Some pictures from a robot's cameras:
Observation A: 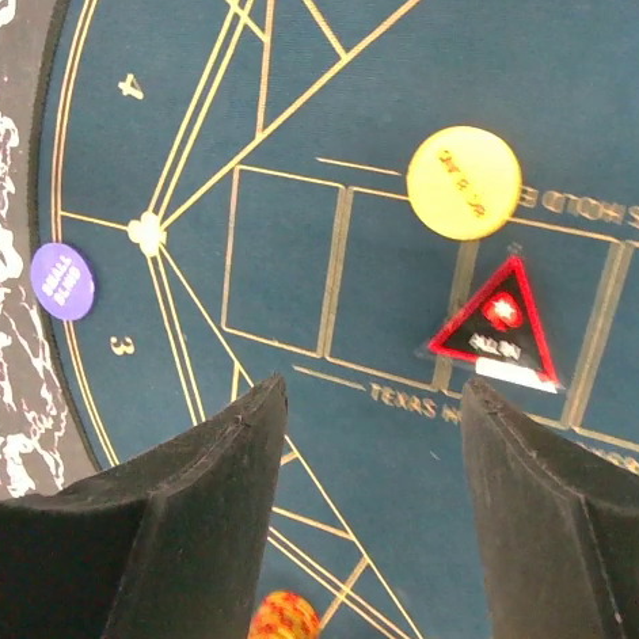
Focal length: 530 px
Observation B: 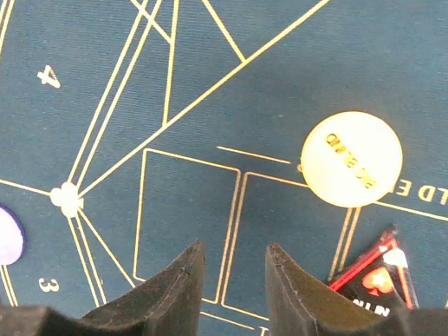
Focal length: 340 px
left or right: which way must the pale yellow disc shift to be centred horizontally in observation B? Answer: Left
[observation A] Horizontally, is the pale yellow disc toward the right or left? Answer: Right
